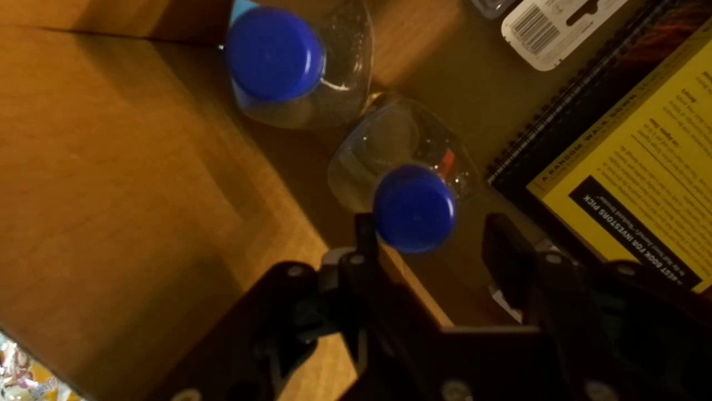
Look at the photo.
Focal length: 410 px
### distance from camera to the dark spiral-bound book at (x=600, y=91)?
About 290mm.

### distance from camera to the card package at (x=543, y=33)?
About 268mm.

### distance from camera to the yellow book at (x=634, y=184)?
About 278mm.

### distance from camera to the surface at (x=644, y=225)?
About 286mm.

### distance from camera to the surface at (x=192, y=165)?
About 151mm.

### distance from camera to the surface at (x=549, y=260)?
About 127mm.

